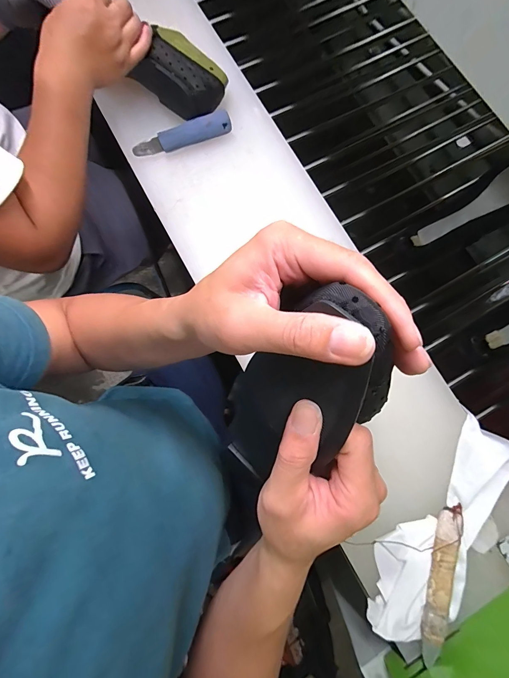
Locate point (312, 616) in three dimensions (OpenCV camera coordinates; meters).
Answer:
(0.114, 0.521, 0.602)

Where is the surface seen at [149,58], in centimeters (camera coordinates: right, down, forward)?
(-14.7, -40.5, 46.2)

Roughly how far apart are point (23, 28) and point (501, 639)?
3.487 feet

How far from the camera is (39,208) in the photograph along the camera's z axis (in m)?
0.399

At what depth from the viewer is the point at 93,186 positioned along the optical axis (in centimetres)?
69.2

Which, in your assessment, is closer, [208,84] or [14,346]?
[14,346]

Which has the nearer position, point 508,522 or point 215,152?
point 508,522

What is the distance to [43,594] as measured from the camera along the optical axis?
0.188 metres

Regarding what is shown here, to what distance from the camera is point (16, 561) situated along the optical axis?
0.185m

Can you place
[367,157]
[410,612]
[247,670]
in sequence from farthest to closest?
[367,157]
[410,612]
[247,670]

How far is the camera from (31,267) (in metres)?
0.449

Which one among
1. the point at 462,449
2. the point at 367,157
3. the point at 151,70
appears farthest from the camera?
the point at 367,157

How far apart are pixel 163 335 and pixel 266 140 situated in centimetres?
45.5

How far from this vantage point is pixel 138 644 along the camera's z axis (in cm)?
21.6

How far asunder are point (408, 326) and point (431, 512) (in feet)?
1.174

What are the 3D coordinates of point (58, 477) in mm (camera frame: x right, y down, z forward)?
(-135, 96, 236)

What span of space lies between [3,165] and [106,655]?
1.440 ft

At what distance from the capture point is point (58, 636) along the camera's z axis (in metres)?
0.184

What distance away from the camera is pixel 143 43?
45.0cm

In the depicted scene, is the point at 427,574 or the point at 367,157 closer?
the point at 427,574

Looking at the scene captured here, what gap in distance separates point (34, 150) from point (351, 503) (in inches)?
20.01

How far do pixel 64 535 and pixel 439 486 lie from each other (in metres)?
0.413

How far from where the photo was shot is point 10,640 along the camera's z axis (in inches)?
6.62
